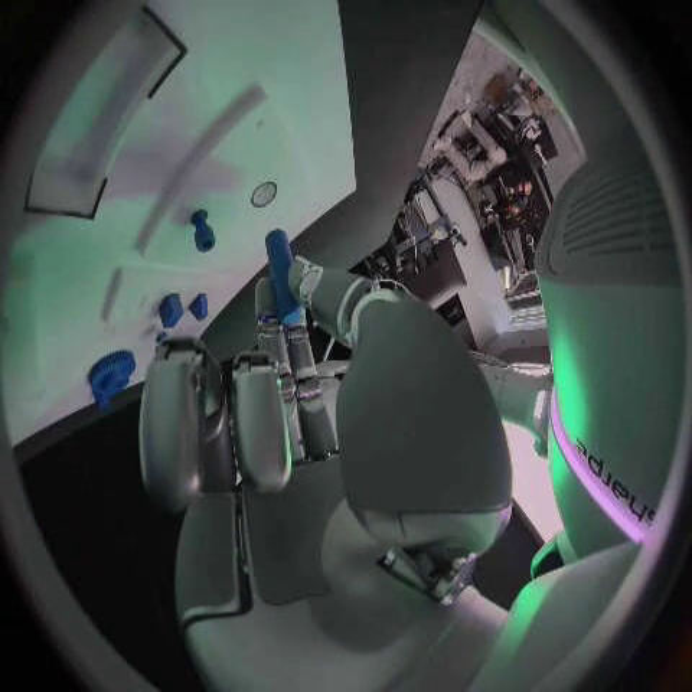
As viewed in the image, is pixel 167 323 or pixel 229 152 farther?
pixel 167 323

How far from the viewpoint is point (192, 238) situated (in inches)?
4.24

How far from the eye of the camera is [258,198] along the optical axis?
5.00 inches

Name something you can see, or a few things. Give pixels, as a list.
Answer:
- blue peg (280, 276)

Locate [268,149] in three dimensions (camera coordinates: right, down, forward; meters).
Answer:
(-0.047, -0.102, 0.096)

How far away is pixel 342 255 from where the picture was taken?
17.27 inches

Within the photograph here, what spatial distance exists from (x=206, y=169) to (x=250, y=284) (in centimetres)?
18.7

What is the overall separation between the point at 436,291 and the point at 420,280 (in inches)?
5.64

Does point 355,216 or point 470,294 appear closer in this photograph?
point 355,216

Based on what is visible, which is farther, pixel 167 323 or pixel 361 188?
pixel 361 188

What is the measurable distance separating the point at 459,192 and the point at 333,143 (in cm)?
336.5

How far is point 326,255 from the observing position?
14.51 inches

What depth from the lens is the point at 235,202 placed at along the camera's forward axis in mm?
113

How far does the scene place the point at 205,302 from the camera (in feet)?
0.57

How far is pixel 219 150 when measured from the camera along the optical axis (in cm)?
7.3

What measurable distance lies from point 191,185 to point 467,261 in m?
3.34

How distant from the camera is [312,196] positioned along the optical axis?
17.4 cm

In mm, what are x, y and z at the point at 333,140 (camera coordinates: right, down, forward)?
(-6, -132, 123)
